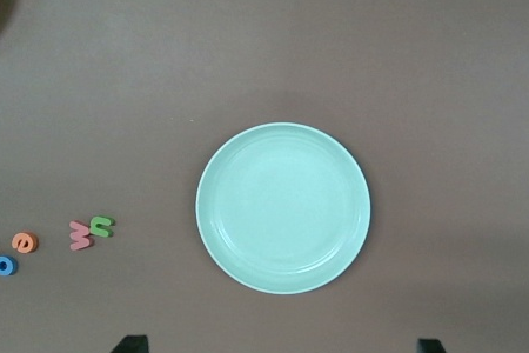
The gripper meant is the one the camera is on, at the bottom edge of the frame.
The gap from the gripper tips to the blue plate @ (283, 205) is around 37.6 cm.
